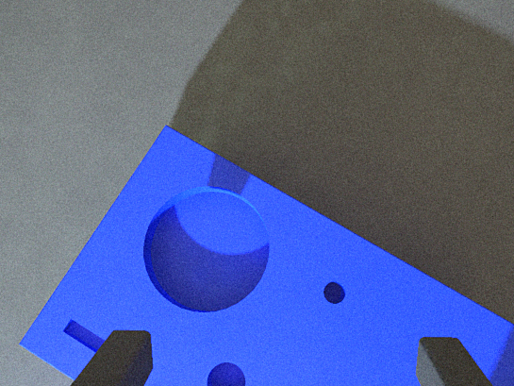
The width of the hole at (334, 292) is 0.8 cm.
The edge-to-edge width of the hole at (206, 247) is 4.5 cm.
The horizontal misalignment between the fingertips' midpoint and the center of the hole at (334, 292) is 2.5 cm.
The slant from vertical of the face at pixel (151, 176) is 90°.
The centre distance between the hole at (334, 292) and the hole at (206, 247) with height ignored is 4.8 cm.
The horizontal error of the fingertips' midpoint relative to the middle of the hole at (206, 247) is 4.2 cm.
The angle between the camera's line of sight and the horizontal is 77°.
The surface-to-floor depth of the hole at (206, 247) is 0.9 cm.
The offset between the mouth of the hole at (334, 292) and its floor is 1.1 cm.
